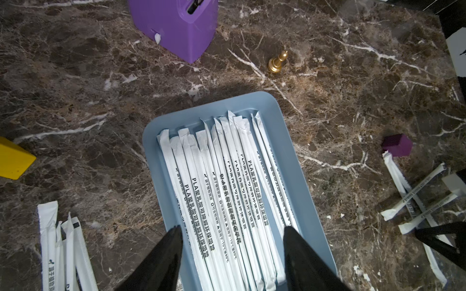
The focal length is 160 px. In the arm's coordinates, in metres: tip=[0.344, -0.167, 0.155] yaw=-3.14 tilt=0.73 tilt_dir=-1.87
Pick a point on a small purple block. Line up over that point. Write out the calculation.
Small purple block: at (397, 143)
Spot straight below the gripper: (204, 203)
Gap right in the image ≈ 0.355 m
Gap up in the image ≈ 0.090 m
Image right, in the arm's axes = (cos(yaw), sin(yaw)) = (cos(-3.14), sin(-3.14)) = (-1.000, -0.002)
Image up, in the arm's axes = (-sin(yaw), cos(yaw)) = (0.002, -1.000)
Move = gap right × image right + gap up × image up = 0.355 × (-1.000, -0.002) + 0.090 × (0.002, -1.000) = (-0.355, -0.091) m
Goal = tip + move = (0.344, -0.167) + (-0.355, -0.091) = (-0.011, -0.258) m
Distance to move = √((-0.355)² + (-0.091)²) = 0.366 m
Lined up to begin with (within 0.02 m)? 0.366 ≥ 0.02, so no
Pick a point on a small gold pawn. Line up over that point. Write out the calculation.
Small gold pawn: at (275, 61)
Spot straight below the gripper: (204, 203)
Gap right in the image ≈ 0.114 m
Gap up in the image ≈ 0.217 m
Image right, in the arm's axes = (cos(yaw), sin(yaw)) = (cos(-3.14), sin(-3.14)) = (-1.000, -0.002)
Image up, in the arm's axes = (-sin(yaw), cos(yaw)) = (0.002, -1.000)
Move = gap right × image right + gap up × image up = 0.114 × (-1.000, -0.002) + 0.217 × (0.002, -1.000) = (-0.114, -0.217) m
Goal = tip + move = (0.344, -0.167) + (-0.114, -0.217) = (0.230, -0.384) m
Distance to move = √((-0.114)² + (-0.217)²) = 0.245 m
Lined up to begin with (within 0.02 m)? 0.245 ≥ 0.02, so no
